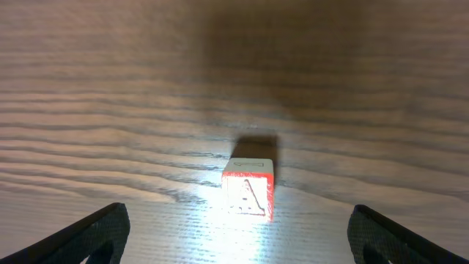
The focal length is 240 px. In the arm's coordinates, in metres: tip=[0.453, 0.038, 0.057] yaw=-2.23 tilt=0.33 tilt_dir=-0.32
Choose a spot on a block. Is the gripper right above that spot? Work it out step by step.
Block: pixel (248, 172)
Spot straight below the gripper: (242, 183)
Error right in the picture ≈ 0.003 m
Error up in the picture ≈ 0.006 m
Picture right, in the arm's axes = (cos(yaw), sin(yaw)) = (cos(-2.23), sin(-2.23)) = (-0.612, -0.790)
Picture up, in the arm's axes = (-sin(yaw), cos(yaw)) = (0.790, -0.612)
Move = error right × picture right + error up × picture up = 0.003 × (-0.612, -0.790) + 0.006 × (0.790, -0.612) = (0.003, -0.006) m
Target = tip + move = (0.453, 0.038) + (0.003, -0.006) = (0.456, 0.032) m
Length of the move = √(0.003² + (-0.006)²) = 0.007 m
Lined up (within 0.02 m)? 0.007 < 0.02, so yes
